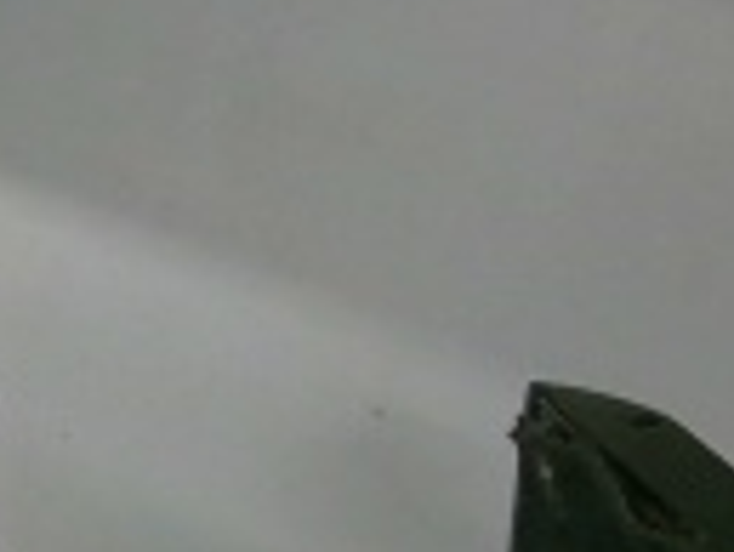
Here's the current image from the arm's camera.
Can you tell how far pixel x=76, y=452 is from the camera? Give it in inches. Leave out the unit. 5.3
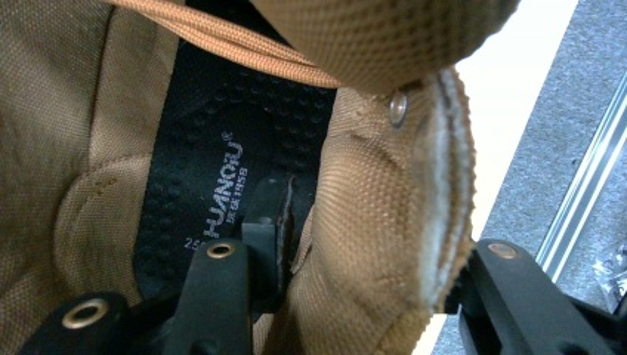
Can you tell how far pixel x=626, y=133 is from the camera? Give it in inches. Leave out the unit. 32.4
